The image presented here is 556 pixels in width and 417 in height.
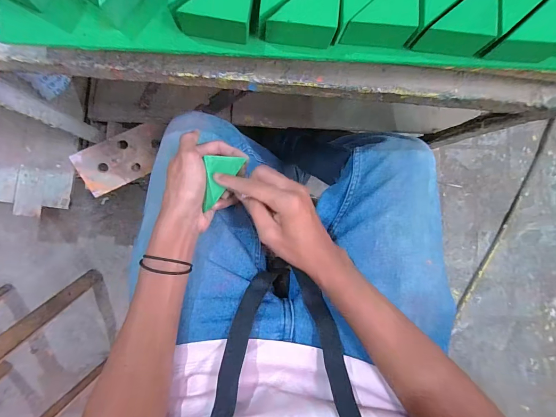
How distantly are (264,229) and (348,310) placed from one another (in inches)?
4.53

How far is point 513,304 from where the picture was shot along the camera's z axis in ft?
3.185

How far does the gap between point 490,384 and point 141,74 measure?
1228 mm

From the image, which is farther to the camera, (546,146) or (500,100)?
(546,146)

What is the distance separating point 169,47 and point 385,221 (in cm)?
31.0

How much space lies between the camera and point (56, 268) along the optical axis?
0.893m

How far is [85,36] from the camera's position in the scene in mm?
254

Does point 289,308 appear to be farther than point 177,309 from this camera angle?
Yes

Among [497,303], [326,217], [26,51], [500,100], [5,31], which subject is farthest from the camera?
[497,303]

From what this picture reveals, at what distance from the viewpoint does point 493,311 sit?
963 millimetres

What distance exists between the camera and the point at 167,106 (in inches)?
22.30

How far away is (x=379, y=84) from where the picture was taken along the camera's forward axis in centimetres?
31.2

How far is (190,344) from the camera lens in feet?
1.057

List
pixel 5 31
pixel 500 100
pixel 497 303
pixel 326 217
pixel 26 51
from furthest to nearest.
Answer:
pixel 497 303 → pixel 326 217 → pixel 500 100 → pixel 26 51 → pixel 5 31

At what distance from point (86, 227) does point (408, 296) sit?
0.879m

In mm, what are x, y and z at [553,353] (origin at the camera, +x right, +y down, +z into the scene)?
(844, 442, 986)

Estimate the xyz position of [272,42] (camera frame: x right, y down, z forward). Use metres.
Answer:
(-0.005, -0.145, 0.260)

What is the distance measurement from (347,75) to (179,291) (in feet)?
0.910

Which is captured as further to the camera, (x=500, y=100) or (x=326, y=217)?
(x=326, y=217)

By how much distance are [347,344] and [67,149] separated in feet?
1.976

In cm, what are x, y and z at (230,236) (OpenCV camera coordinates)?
(-5.7, 3.3, 36.9)

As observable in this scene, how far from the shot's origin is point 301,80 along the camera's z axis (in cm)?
30.6

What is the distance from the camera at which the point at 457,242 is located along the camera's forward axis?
96.7 centimetres
